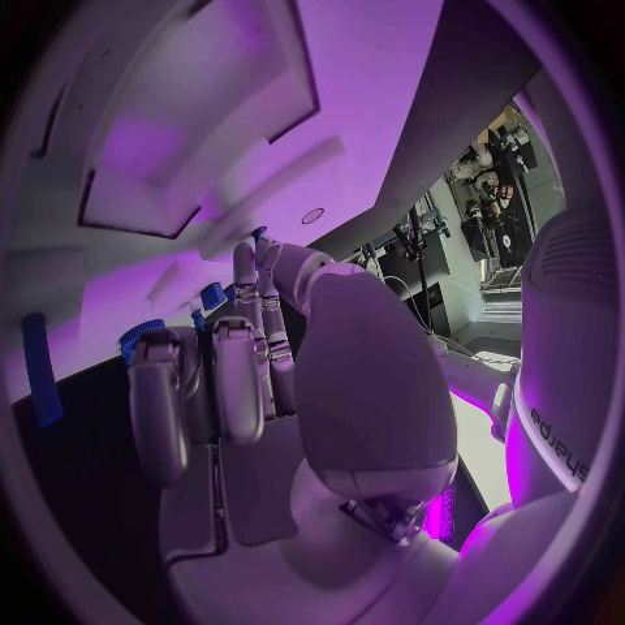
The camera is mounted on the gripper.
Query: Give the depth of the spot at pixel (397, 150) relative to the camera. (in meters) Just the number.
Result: 0.116
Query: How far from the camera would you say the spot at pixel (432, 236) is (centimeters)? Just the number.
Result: 120.1
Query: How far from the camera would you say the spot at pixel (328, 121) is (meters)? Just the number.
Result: 0.063
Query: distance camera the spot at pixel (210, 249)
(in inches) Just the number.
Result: 4.2
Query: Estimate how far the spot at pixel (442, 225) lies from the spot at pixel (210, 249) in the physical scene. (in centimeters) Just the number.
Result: 163.4
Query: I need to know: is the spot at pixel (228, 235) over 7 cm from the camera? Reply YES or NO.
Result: YES
